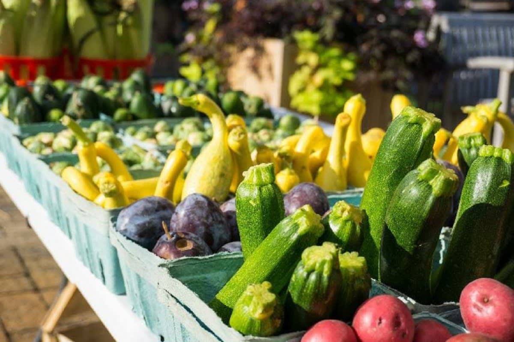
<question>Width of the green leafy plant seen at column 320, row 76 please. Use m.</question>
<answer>0.24 meters</answer>
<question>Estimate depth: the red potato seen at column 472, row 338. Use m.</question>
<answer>0.92 meters</answer>
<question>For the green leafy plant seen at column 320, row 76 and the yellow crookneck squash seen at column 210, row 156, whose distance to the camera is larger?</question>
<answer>the green leafy plant</answer>
